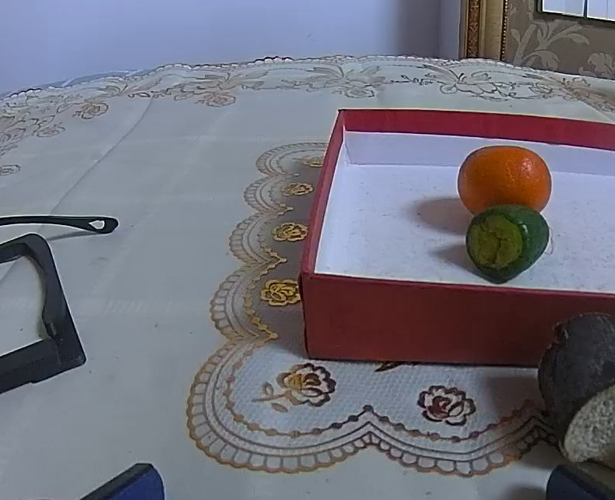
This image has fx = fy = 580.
the point at 418,298–the counter @ 186,275 distance:
11.2cm
Euclidean the point at 43,384–the point at 383,24:
85.3cm
nearer of the counter @ 186,275 and the point at 383,24:
The counter @ 186,275
distance from camera to the point at 451,2:
84.7cm
the point at 451,2 to the point at 308,144 straight line:
60.6cm
range the point at 120,297 to the point at 198,450:
9.7cm
less depth (the point at 308,144 vs the point at 418,298):
The point at 418,298
